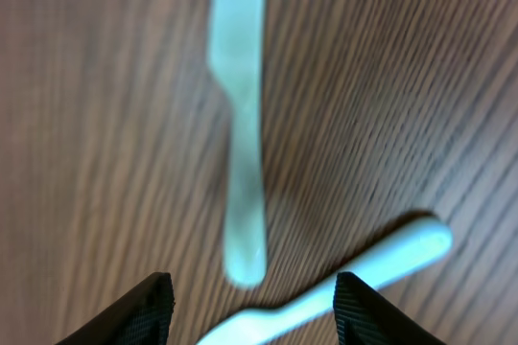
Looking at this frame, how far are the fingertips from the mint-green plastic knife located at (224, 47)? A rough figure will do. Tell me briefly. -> Approximately 94 millimeters.
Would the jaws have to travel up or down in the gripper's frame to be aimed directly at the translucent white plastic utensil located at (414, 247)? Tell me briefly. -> Move the gripper down.
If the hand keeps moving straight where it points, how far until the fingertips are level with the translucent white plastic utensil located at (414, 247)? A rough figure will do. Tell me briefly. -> Roughly 46 millimeters ahead of the tips.
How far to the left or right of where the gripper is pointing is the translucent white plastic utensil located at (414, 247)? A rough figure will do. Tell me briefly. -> Just about 78 millimeters right.
